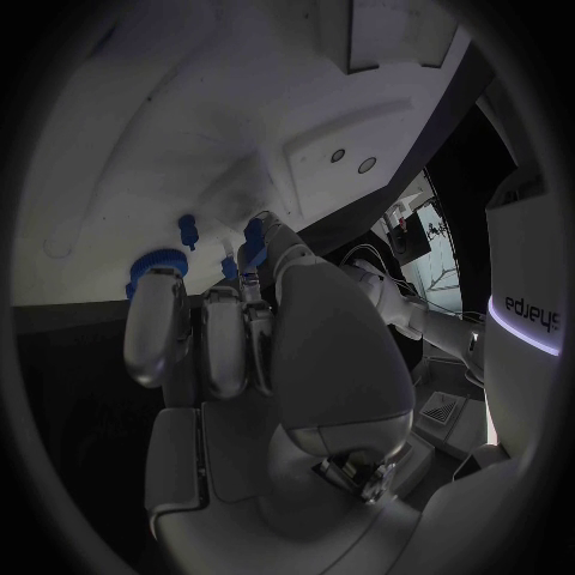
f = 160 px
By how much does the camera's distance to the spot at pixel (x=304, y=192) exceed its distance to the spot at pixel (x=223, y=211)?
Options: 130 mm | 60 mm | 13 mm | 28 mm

28 mm

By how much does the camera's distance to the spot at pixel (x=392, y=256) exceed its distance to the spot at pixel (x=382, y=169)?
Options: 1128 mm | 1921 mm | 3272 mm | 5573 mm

1128 mm

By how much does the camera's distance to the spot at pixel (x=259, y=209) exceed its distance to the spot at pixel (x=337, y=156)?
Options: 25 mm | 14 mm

25 mm

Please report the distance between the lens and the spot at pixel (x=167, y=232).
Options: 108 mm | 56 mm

108 mm

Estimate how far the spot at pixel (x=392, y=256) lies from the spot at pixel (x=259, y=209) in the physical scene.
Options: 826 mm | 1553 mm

1553 mm

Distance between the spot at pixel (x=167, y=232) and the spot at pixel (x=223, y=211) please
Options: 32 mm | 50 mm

50 mm

